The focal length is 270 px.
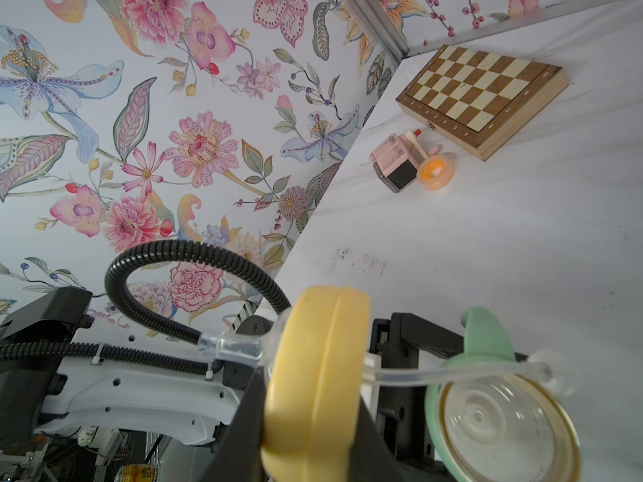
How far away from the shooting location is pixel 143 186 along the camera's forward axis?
0.53 m

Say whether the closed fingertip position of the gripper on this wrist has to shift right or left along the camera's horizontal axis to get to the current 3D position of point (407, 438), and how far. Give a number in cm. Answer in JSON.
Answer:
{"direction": "right", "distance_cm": 6.7}

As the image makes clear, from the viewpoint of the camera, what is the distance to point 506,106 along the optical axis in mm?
372

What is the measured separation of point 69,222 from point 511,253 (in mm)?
733

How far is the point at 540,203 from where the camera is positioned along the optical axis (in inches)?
13.04

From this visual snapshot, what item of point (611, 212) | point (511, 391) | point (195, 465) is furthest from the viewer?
point (195, 465)

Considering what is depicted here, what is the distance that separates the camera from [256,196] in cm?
65.8

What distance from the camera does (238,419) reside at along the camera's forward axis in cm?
7.0

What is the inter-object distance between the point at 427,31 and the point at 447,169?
0.37 metres

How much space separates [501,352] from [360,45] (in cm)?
69.8

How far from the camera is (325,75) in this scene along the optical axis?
63.2 centimetres

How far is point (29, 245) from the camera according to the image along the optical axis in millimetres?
469

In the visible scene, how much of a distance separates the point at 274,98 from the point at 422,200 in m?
0.39

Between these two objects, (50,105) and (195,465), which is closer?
(50,105)

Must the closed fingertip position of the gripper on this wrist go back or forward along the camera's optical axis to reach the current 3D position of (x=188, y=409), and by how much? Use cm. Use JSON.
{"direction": "forward", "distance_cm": 13.1}

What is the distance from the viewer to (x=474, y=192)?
0.39 m

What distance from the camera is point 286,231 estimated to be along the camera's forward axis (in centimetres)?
73.1

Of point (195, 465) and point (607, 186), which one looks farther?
point (195, 465)

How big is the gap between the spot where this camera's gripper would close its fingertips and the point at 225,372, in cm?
17.2

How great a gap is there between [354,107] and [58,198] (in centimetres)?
67.3

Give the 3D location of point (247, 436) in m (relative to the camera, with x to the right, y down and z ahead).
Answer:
(-0.018, 0.044, 0.065)

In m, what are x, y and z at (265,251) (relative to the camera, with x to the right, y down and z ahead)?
(-0.156, 0.025, 0.721)

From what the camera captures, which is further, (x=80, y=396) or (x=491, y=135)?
(x=491, y=135)

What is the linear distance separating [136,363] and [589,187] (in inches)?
18.43

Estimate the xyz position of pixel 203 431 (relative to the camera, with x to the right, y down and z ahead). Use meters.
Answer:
(-0.109, 0.162, 0.243)

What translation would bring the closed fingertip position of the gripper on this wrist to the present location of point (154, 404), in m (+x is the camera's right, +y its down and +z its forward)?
(-0.131, 0.078, 0.119)

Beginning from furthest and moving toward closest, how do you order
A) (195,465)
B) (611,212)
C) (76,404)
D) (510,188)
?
(195,465) > (510,188) > (611,212) > (76,404)
